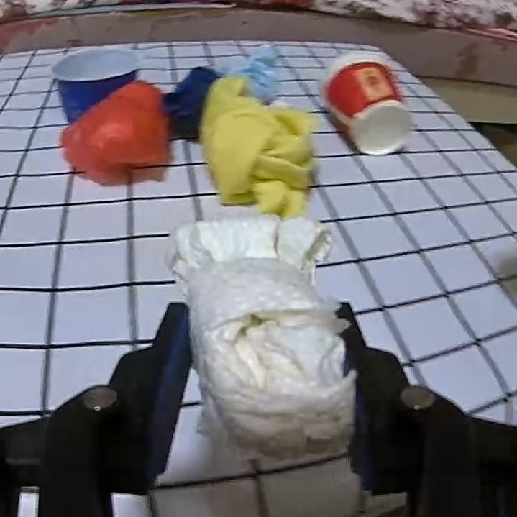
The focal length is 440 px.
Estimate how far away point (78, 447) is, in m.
0.061
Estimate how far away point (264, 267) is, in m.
0.120
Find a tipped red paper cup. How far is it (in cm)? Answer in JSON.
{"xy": [367, 102], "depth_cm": 34.7}
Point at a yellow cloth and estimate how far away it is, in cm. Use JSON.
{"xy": [256, 149], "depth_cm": 27.3}
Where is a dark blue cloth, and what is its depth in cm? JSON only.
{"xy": [188, 98], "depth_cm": 32.8}
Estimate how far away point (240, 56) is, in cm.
52.4
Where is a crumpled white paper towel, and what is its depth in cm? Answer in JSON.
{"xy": [270, 336], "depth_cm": 9.4}
